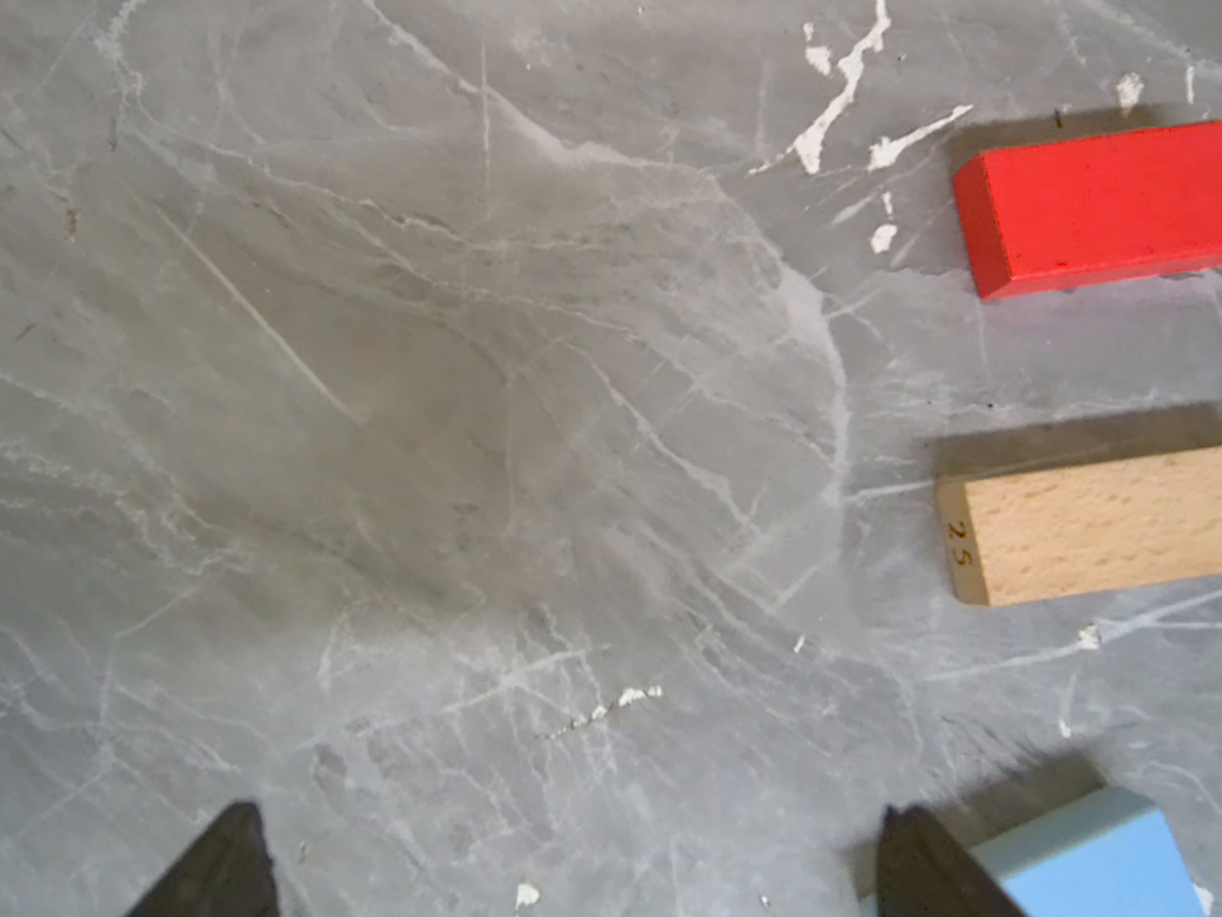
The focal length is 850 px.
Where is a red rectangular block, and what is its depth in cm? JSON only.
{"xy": [1106, 205], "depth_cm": 18.9}
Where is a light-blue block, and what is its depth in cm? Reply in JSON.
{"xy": [1090, 868], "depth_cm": 16.2}
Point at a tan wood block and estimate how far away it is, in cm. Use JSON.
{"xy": [1106, 527], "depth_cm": 17.5}
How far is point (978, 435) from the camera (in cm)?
19.3
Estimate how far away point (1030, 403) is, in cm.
19.5
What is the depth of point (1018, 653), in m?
0.183
